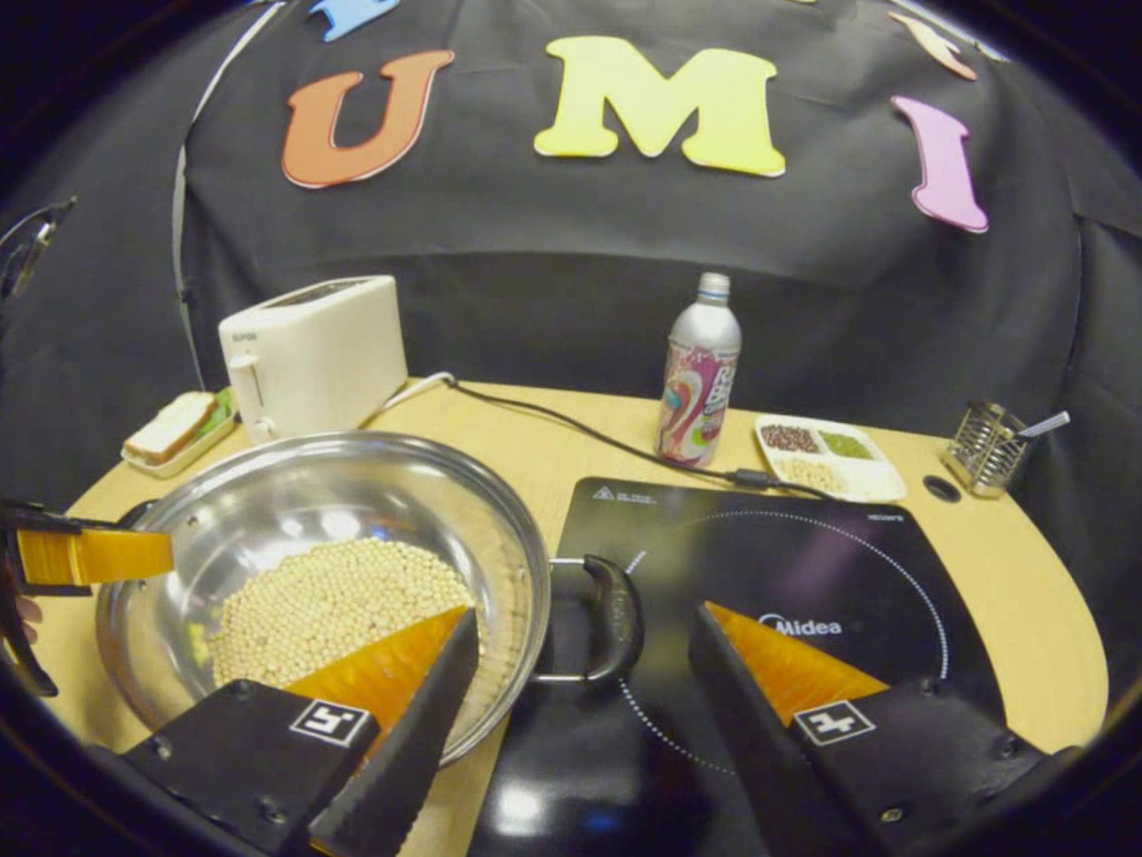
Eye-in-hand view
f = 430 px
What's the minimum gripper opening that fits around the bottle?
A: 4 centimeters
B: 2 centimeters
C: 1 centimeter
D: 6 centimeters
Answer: D
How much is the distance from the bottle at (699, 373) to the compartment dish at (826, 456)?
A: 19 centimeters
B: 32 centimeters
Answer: A
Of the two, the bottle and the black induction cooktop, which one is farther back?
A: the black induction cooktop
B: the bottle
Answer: B
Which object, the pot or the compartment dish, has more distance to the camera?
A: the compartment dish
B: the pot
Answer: A
